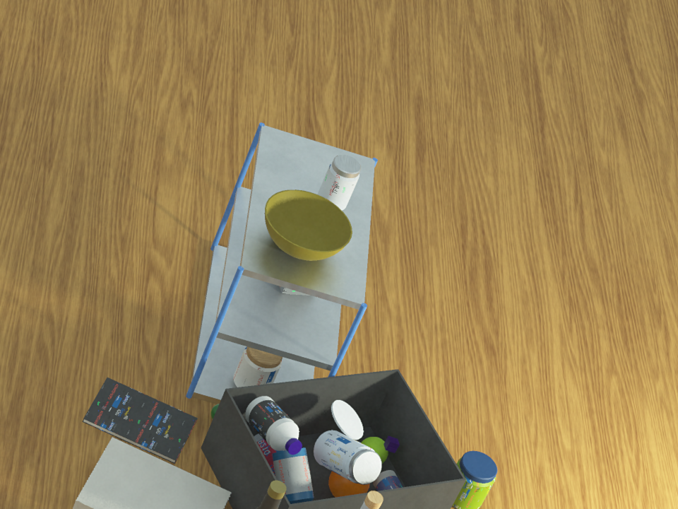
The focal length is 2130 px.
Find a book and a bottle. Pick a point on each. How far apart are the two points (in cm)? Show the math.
Book: pixel (140, 420), depth ≈ 419.0 cm
Bottle: pixel (273, 425), depth ≈ 405.5 cm
Difference across the image ≈ 26.7 cm
Depth difference = 419.0 - 405.5 = 13.5 cm
Straight-line distance = sqrt(difference across the image^2 + depth difference^2) = sqrt(26.7^2 + 13.5^2) = 29.9 cm
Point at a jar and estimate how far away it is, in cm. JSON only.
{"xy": [476, 478], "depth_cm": 425.5}
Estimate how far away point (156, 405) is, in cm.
423.6
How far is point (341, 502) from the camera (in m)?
3.99
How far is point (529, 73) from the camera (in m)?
5.64
